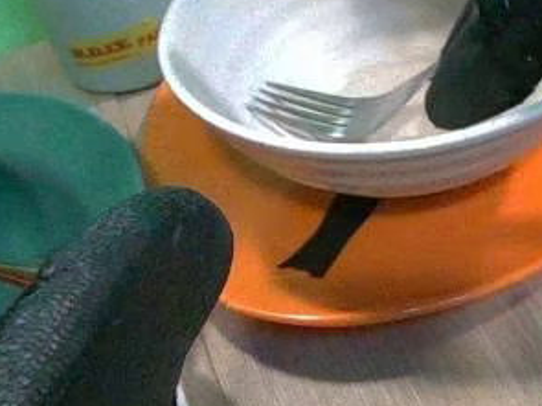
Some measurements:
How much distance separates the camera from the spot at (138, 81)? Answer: 36.2 cm
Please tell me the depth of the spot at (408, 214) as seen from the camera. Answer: 25.2 cm
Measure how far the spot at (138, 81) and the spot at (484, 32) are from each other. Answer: 20.1 cm
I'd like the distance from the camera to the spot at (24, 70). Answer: 40.9 cm
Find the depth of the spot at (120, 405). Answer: 7.4 cm
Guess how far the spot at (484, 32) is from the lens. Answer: 20.0 cm
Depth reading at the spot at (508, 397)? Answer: 20.2 cm
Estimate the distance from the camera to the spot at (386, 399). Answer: 21.4 cm
